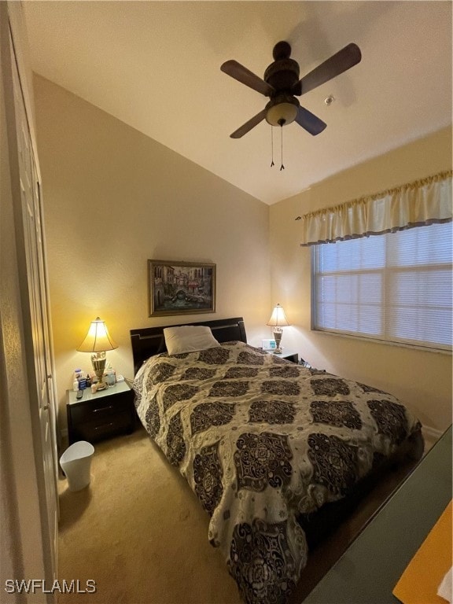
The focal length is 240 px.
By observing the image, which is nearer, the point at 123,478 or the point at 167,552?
the point at 167,552

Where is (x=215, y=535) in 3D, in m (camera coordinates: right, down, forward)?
(-0.05, 1.07, 1.11)

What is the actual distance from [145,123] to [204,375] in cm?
273

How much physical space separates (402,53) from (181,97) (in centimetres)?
169

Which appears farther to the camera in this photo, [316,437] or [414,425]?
[414,425]

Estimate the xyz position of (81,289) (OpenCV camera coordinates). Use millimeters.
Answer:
(-1497, -134, 2498)

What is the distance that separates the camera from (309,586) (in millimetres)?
1173

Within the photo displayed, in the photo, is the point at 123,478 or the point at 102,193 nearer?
the point at 123,478

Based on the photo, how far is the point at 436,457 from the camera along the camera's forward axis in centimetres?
99

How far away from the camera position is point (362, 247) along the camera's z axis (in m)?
2.82

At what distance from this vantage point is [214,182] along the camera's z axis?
3.31m

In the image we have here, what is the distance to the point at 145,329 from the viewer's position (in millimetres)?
2842

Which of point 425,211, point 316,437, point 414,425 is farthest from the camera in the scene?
point 425,211

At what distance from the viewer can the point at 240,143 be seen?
262 centimetres

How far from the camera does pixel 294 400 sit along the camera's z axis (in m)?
1.77

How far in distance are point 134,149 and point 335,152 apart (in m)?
2.21

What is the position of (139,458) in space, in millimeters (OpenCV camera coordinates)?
(-769, 1381, 2143)

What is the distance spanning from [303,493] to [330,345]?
225 cm

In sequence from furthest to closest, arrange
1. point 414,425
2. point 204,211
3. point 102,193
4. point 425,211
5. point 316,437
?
point 204,211 → point 102,193 → point 425,211 → point 414,425 → point 316,437

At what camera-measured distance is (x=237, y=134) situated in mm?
1880

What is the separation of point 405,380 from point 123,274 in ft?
10.5

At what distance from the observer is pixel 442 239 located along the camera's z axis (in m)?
2.23

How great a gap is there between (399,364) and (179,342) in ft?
7.73
